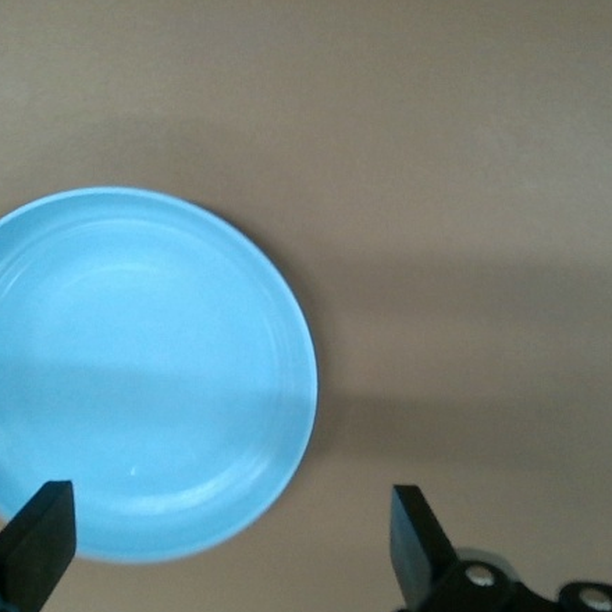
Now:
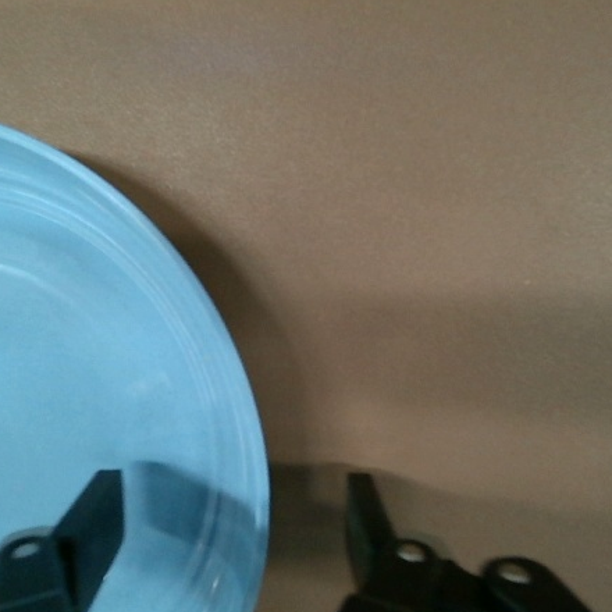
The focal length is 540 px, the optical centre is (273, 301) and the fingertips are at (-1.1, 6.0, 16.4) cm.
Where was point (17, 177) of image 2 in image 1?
[161, 218]
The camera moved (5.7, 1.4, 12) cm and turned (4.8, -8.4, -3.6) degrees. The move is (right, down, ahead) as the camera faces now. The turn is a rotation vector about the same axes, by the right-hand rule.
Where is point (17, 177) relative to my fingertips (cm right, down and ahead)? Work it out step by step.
Match in image 1: (161, 218)
Lens distortion: small
Corrected for the turn = (161, 218) rotated by (-4.8, 8.4, 3.6) degrees = (246, 261)
Disparity in x = 246 - 17 = 229 px
Pixels from centre = 246 - 273 = -27 px
Depth = (focal length * move right - pixels from centre * move ahead) / disparity = (540 * 5.7 - (-27) * 12) / 229 = (3078 - (-324)) / 229 = 3402 / 229 = 14.9 cm
Right of the camera = (x - centre x) * depth / focal length = (17 - 273) * 14.9 / 540 = -7.1 cm
Down from the camera = (y - centre y) * depth / focal length = (177 - 301) * 14.9 / 540 = -3.4 cm
From the fingertips = (right, down, depth) - fingertips = (-7.1, -3.4, 14.9) - (-1.1, 6.0, 16.4) = (-6.0, -9.4, -1.5) cm
Is that point where the fingertips would close? no
